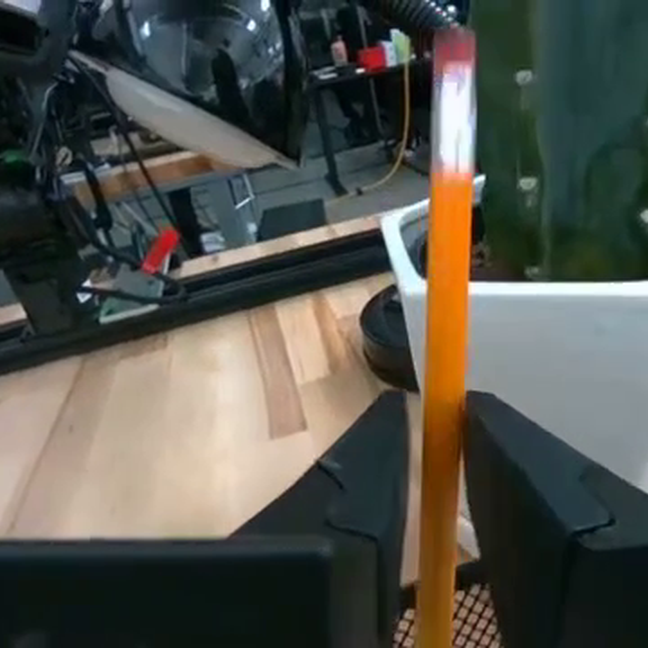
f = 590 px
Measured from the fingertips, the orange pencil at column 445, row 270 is 2.9 cm away.
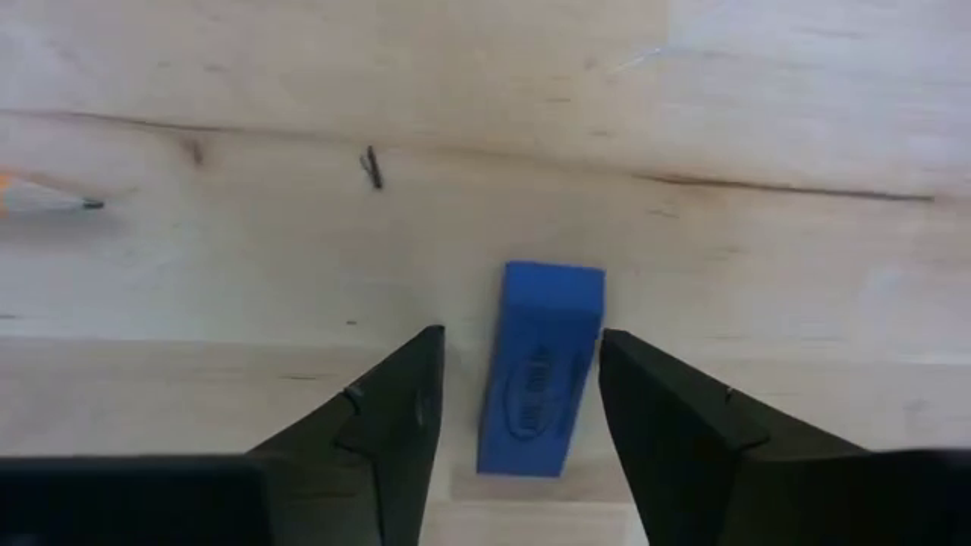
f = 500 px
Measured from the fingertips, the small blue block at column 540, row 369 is 0.4 cm away.
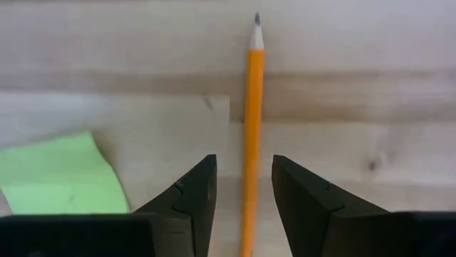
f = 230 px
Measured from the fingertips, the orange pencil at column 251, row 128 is 2.1 cm away.
